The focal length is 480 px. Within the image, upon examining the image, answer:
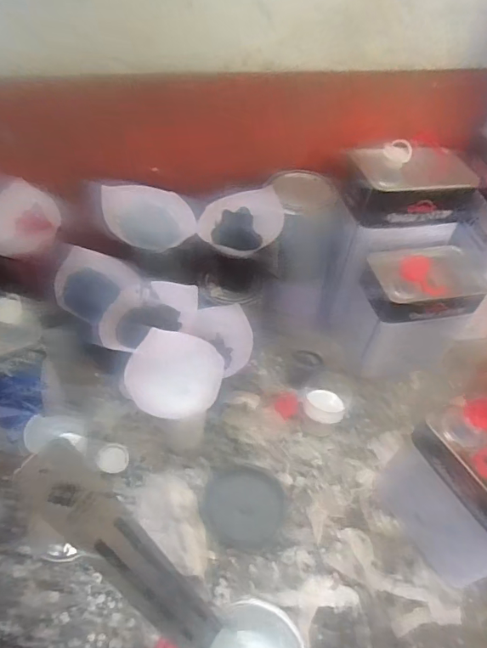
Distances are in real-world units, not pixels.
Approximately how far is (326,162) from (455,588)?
0.61 meters

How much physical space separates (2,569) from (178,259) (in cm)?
45.6

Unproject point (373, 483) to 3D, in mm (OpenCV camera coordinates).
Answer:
(185, 228, 678)

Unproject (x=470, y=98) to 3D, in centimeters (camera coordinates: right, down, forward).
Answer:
(33.1, -32.9, 69.9)

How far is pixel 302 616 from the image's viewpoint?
0.55 meters

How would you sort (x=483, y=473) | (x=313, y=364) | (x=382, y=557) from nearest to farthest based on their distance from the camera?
(x=483, y=473)
(x=382, y=557)
(x=313, y=364)

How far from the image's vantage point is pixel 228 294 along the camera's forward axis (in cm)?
74.8

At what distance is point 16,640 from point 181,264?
1.649 ft

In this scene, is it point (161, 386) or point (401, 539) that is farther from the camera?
point (401, 539)

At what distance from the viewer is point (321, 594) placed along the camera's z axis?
57.3cm

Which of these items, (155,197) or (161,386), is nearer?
(161,386)

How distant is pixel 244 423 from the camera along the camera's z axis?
0.72 metres

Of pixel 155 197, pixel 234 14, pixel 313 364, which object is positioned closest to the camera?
pixel 234 14

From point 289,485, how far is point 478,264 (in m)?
0.46

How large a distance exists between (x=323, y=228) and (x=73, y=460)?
489 mm

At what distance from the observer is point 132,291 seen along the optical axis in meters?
0.66

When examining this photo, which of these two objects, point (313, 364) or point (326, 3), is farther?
point (313, 364)

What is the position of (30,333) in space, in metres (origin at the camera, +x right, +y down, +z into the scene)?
(-0.256, 0.011, 0.575)

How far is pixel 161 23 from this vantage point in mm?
552

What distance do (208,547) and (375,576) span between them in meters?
0.21

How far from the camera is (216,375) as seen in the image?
1.915 ft

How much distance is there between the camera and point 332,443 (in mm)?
714

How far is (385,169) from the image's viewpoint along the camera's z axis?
0.68 meters
